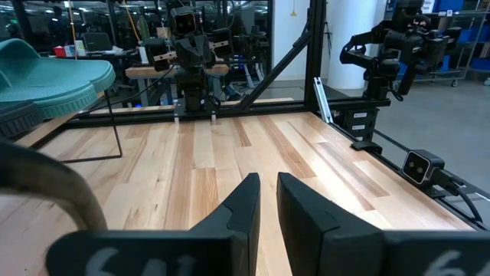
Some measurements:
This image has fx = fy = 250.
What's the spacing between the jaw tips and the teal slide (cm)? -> Approx. 34.9 cm.
